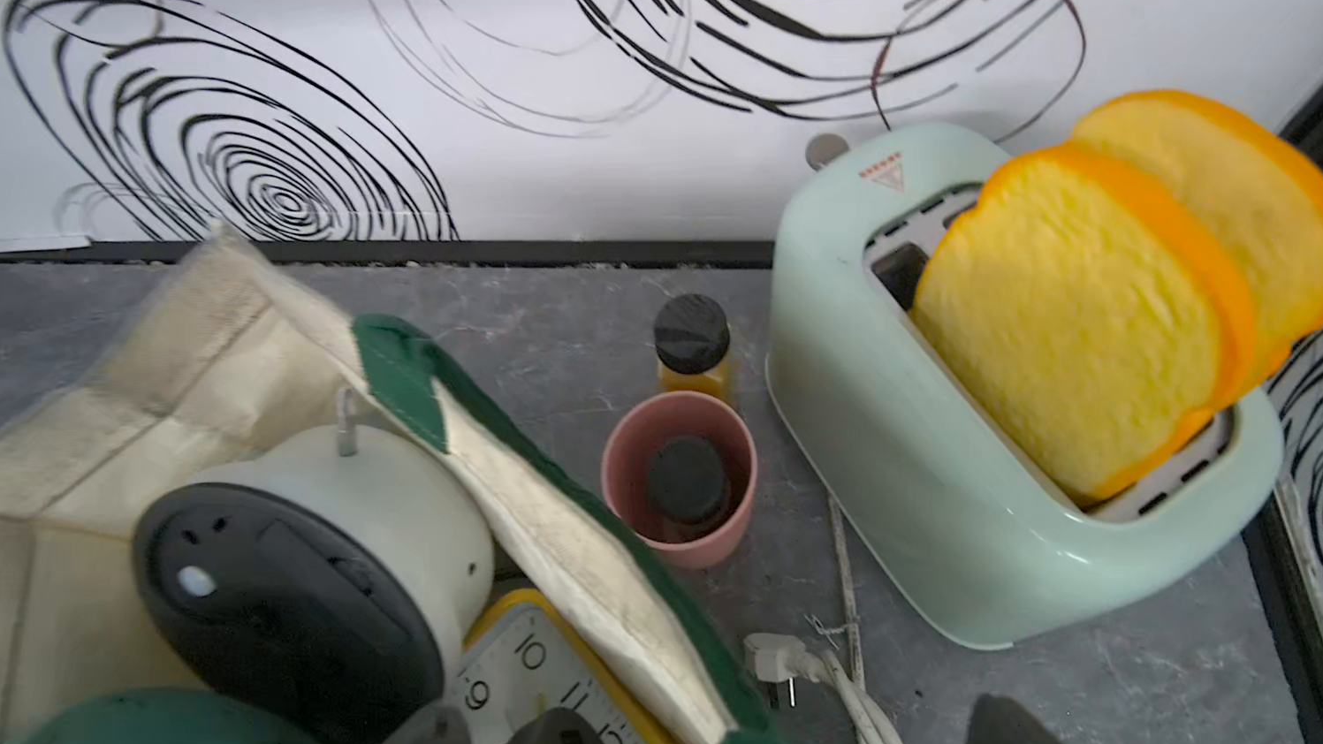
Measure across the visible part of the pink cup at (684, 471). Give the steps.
True size: about 8.3 cm
Edge pixels: (625, 414), (746, 530)
Size in pixels = sqrt((746 - 625)^2 + (530 - 414)^2) = 168 px
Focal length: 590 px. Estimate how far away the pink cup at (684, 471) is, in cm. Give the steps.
Depth = focal length * true size / size in pixels = 590 * 8.3 / 168 = 29.1 cm
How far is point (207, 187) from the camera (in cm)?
51.7
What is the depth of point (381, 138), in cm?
45.9
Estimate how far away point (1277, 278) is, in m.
0.168
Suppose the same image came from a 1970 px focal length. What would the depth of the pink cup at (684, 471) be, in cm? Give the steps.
Depth = focal length * true size / size in pixels = 1970 * 8.3 / 168 = 97.3 cm
